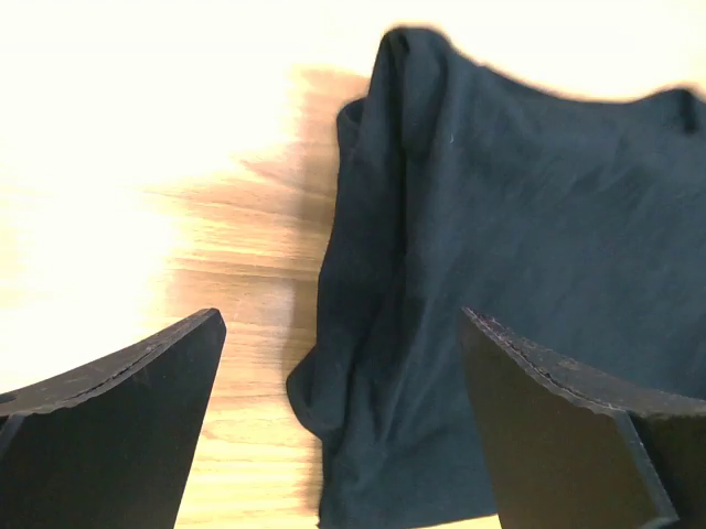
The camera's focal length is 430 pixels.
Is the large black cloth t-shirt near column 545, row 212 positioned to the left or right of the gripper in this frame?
Right
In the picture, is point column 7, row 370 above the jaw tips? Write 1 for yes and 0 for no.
0
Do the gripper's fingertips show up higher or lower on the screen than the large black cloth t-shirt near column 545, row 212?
Lower
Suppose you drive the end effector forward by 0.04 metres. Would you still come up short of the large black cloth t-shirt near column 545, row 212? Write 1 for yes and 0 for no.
1
